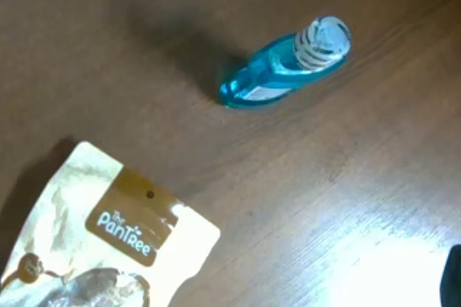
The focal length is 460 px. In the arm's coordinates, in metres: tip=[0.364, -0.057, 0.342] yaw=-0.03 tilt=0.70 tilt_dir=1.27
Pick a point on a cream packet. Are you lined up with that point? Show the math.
Cream packet: pixel (116, 242)
Spot straight below the gripper: (138, 222)
Gap right in the picture ≈ -0.018 m
Gap up in the picture ≈ -0.017 m
Picture right, in the arm's axes = (cos(yaw), sin(yaw)) = (cos(-0.03), sin(-0.03)) = (1.000, -0.030)
Picture up, in the arm's axes = (-sin(yaw), cos(yaw)) = (0.030, 1.000)
Move = gap right × picture right + gap up × picture up = -0.018 × (1.000, -0.030) + (-0.017) × (0.030, 1.000) = (-0.019, -0.016) m
Target = tip + move = (0.364, -0.057) + (-0.019, -0.016) = (0.345, -0.073) m
Distance to move = √((-0.019)² + (-0.016)²) = 0.025 m
Lined up (within 0.02 m)? 0.025 ≥ 0.02, so no
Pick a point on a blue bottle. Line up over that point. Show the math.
Blue bottle: pixel (306, 54)
Spot straight below the gripper: (138, 222)
Gap right in the picture ≈ 0.106 m
Gap up in the picture ≈ 0.118 m
Picture right, in the arm's axes = (cos(yaw), sin(yaw)) = (cos(-0.03), sin(-0.03)) = (1.000, -0.030)
Picture up, in the arm's axes = (-sin(yaw), cos(yaw)) = (0.030, 1.000)
Move = gap right × picture right + gap up × picture up = 0.106 × (1.000, -0.030) + 0.118 × (0.030, 1.000) = (0.110, 0.115) m
Target = tip + move = (0.364, -0.057) + (0.110, 0.115) = (0.474, 0.058) m
Distance to move = √(0.110² + 0.115²) = 0.159 m
Lined up to begin with (within 0.02 m)? 0.159 ≥ 0.02, so no
